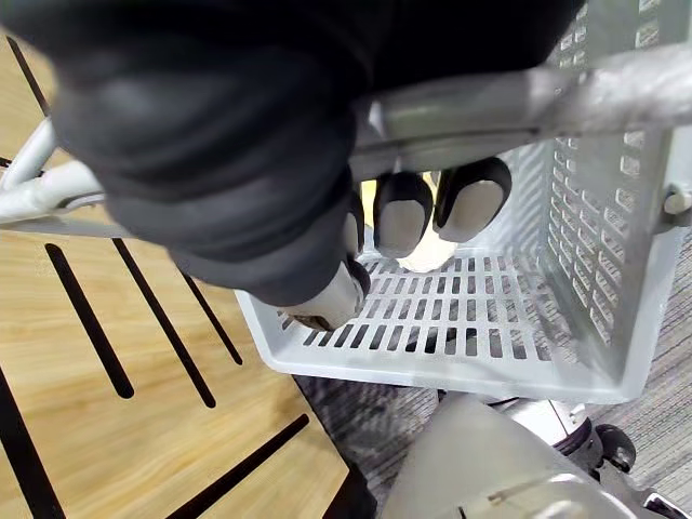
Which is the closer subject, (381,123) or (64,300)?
(381,123)

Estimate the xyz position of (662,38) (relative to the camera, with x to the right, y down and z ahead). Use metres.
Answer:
(0.152, -0.110, 0.146)

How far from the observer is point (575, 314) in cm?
26.0

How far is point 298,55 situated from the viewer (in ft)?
0.145

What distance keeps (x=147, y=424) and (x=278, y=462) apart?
240 mm

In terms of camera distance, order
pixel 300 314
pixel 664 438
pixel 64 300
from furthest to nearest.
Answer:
pixel 664 438
pixel 64 300
pixel 300 314

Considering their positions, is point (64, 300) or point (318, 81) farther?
point (64, 300)

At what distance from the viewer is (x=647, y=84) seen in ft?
0.181

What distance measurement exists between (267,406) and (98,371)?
0.308 metres

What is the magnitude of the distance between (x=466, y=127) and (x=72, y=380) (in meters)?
0.450

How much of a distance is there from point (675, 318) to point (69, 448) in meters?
0.912

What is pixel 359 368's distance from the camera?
0.942ft

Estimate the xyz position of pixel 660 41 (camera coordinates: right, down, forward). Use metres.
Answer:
(0.151, -0.108, 0.146)

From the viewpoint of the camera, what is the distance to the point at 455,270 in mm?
359

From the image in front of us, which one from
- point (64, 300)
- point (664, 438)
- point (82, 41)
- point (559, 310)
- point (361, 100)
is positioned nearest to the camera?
point (82, 41)

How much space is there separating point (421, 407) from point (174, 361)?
46.9 centimetres

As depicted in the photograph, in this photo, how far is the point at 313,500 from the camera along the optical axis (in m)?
0.554

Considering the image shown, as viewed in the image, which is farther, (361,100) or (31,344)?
(31,344)

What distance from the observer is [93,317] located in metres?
0.423

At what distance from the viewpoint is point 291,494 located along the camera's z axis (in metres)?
0.518

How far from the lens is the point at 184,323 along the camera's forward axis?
1.833 feet

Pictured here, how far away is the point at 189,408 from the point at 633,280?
507 millimetres

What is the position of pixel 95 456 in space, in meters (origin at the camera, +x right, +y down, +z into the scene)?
(-0.243, 0.185, 0.325)
